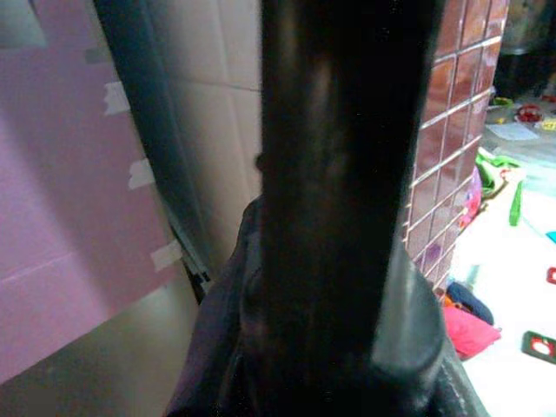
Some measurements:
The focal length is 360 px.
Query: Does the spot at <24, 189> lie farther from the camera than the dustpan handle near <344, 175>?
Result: yes
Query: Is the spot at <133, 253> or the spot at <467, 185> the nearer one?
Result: spot at <467, 185>
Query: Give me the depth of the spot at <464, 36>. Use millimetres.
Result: 288
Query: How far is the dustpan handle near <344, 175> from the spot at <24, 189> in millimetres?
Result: 456
